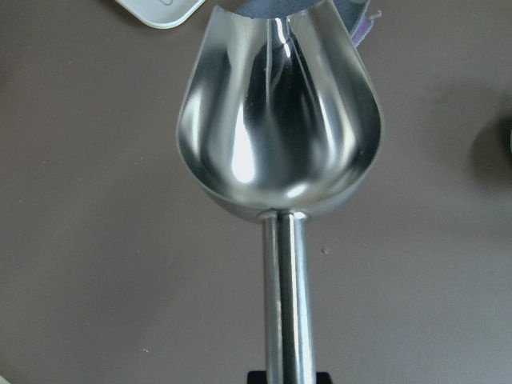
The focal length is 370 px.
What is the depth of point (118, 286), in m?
0.350
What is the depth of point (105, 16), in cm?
40.5
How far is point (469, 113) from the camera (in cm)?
41.2
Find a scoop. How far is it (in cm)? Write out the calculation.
Pixel: (280, 118)
Edge pixels: (184, 161), (340, 203)
Apparent span = sqrt((340 - 184)^2 + (203 - 161)^2) = 162 px
True span ≈ 6.4 cm
Depth = focal length * true span / apparent span = 370 * 6.4 / 162 = 14.6 cm
